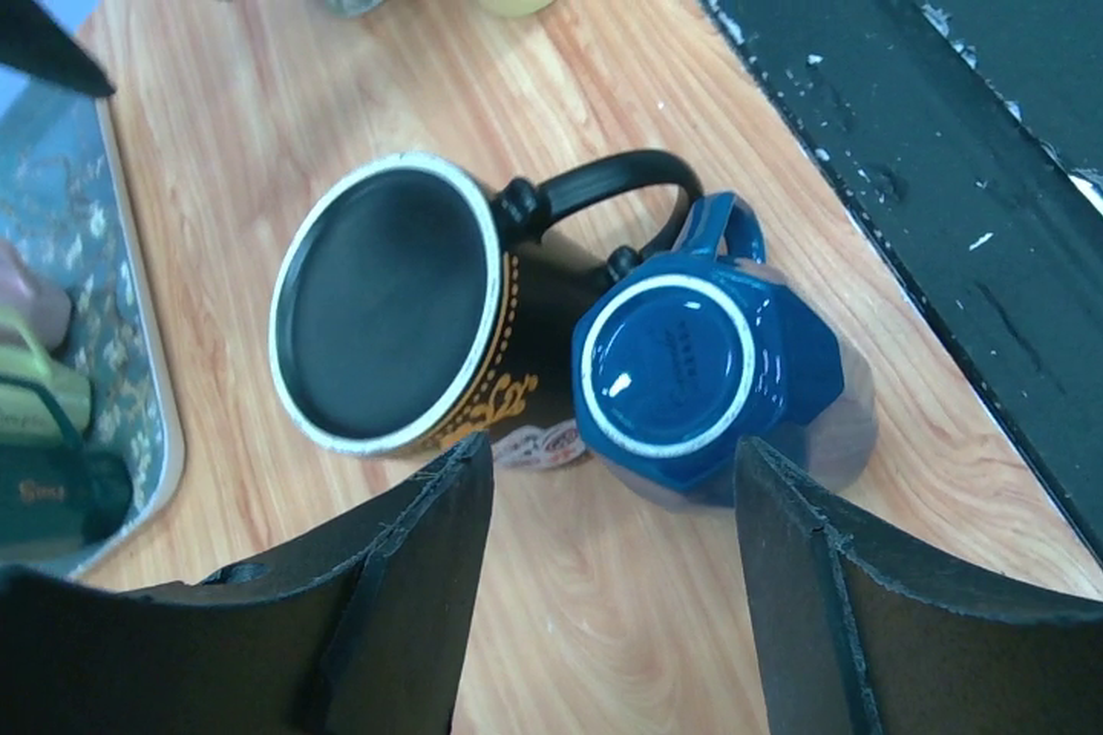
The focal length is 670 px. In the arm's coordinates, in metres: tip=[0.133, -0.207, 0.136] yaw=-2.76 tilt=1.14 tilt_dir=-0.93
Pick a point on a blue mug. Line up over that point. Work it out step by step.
Blue mug: pixel (713, 360)
Going straight down, the gripper lands at: (642, 455)
Offset right in the image ≈ 0.017 m
Offset up in the image ≈ 0.023 m
Image right, in the arm's axes = (cos(yaw), sin(yaw)) = (cos(-2.76), sin(-2.76)) = (-0.928, -0.372)
Image up, in the arm's axes = (-sin(yaw), cos(yaw)) = (0.372, -0.928)
Move = offset right × image right + offset up × image up = 0.017 × (-0.928, -0.372) + 0.023 × (0.372, -0.928) = (-0.007, -0.028) m
Goal = tip + move = (0.133, -0.207) + (-0.007, -0.028) = (0.126, -0.235) m
Length of the move = √((-0.007)² + (-0.028)²) = 0.029 m
Lined up already (within 0.02 m)? 0.029 ≥ 0.02, so no
